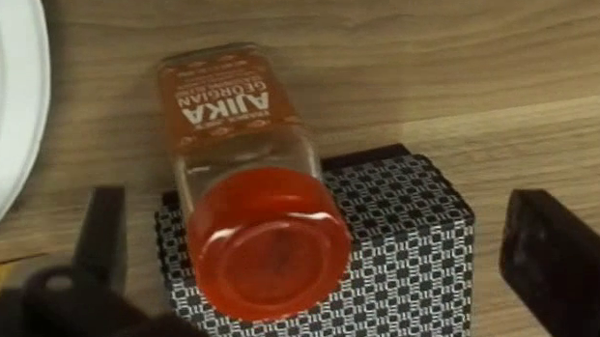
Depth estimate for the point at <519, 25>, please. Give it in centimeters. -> 30.4 centimeters
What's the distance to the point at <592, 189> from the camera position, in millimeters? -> 362 millimeters
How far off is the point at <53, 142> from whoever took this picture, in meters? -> 0.276 meters
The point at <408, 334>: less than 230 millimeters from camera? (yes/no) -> no
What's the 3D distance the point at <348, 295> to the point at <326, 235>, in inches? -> 3.5 inches
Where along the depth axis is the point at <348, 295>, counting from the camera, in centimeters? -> 27.9 centimeters
